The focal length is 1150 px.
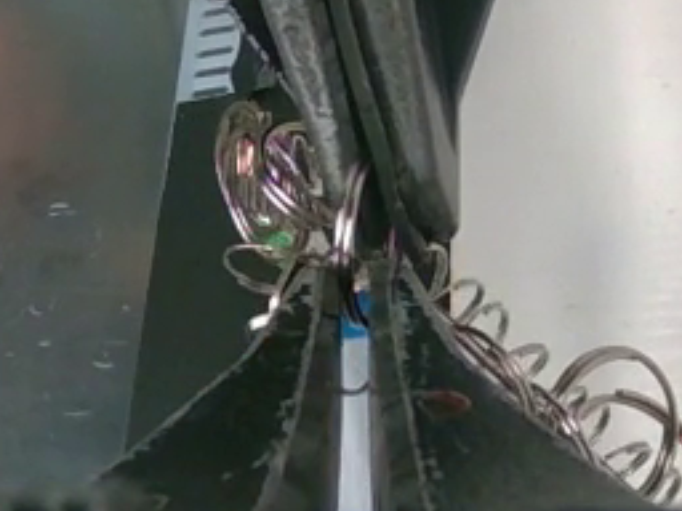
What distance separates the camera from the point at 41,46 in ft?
1.837

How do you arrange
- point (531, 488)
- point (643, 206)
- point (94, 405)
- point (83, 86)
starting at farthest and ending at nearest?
point (83, 86)
point (94, 405)
point (643, 206)
point (531, 488)

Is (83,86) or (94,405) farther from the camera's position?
(83,86)

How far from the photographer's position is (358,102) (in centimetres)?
15.3

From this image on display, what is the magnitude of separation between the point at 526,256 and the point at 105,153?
202 millimetres

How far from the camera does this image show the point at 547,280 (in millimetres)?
422

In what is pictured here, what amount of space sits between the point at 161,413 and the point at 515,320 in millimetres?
141

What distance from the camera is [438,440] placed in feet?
0.295

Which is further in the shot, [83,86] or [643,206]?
[83,86]

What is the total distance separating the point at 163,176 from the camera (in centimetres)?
50.0

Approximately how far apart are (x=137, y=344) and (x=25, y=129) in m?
0.136

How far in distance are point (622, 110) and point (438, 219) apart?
297 mm

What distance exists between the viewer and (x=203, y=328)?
0.462m

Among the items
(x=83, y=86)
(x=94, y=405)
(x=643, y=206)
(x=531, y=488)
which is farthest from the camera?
(x=83, y=86)

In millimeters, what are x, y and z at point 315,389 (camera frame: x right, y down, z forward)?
(-2, 12, 108)

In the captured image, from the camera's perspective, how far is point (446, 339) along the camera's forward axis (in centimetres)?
11.5

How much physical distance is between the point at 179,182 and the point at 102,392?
3.71 inches

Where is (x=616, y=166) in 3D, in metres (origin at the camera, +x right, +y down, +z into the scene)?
(0.104, -0.034, 0.431)

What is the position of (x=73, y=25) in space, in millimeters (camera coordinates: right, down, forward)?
(-131, -114, 558)

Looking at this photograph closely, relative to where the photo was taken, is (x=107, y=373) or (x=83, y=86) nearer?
(x=107, y=373)

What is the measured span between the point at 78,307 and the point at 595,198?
21.7 cm

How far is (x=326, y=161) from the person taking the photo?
150 millimetres

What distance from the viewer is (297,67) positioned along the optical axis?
0.149 m
